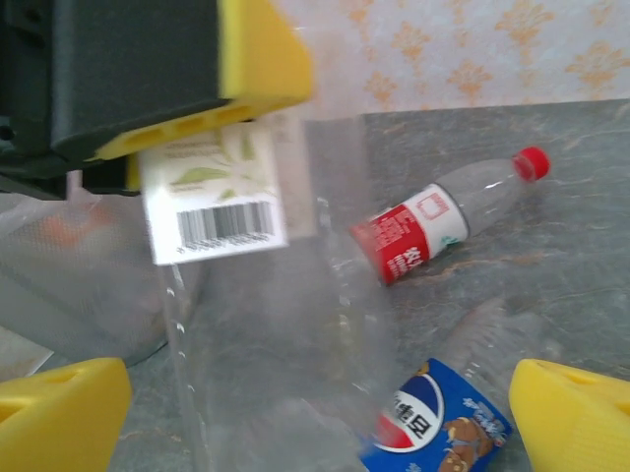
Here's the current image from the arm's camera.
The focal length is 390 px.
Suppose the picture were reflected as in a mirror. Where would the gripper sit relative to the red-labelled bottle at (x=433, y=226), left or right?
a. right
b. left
a

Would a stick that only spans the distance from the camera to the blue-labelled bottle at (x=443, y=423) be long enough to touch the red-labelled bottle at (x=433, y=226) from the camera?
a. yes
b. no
b

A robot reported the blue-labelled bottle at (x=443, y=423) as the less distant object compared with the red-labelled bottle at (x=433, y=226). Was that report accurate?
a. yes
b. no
a

